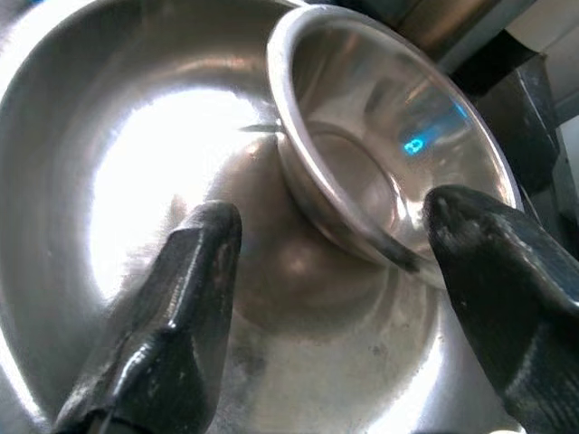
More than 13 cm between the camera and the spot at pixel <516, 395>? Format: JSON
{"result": false}
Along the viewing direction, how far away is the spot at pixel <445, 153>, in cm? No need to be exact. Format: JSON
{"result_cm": 16}
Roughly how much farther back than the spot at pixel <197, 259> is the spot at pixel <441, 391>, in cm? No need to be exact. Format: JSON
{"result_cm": 6}
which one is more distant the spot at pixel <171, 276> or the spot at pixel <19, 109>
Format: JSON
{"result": "spot at pixel <19, 109>"}
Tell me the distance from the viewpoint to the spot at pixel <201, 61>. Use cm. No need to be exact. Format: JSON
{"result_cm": 14}
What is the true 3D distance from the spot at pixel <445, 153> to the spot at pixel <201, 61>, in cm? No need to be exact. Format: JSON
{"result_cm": 11}
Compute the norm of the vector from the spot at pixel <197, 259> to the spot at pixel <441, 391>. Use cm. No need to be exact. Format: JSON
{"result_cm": 11}
